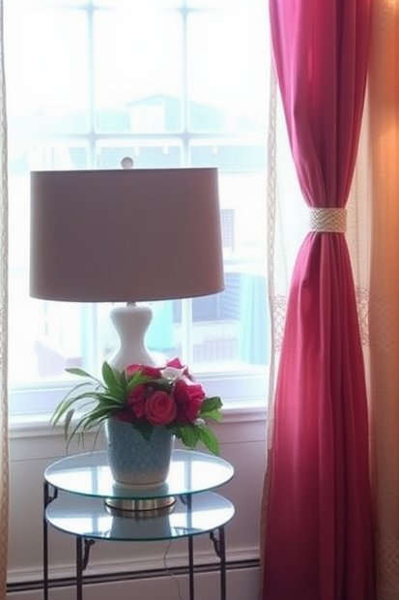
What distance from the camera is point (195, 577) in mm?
3985

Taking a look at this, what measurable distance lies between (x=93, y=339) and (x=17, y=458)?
45 centimetres

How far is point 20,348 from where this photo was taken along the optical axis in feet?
12.8

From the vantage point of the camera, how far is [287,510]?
3.87 meters

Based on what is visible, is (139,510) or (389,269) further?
(389,269)

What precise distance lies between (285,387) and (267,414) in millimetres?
181

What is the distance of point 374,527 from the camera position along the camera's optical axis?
395 cm

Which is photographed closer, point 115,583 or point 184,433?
point 184,433

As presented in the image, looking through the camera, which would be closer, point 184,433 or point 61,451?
point 184,433

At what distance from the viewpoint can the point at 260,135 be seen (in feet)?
13.5

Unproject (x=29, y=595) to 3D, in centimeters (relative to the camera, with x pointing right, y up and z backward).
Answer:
(-52, -90, -379)

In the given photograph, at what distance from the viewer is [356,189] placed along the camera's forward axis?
392 centimetres

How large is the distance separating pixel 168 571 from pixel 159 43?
1702 mm

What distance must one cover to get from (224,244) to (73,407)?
2.47ft

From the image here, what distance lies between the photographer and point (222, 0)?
13.2 feet

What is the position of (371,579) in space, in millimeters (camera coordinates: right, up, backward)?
(542, -878, -3956)

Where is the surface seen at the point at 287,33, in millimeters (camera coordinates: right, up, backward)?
(275, 830, -3779)

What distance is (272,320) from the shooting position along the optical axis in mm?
3905

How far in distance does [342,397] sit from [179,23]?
1.32 metres

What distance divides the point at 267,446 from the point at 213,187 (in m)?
1.18

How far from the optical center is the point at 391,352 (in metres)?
3.91
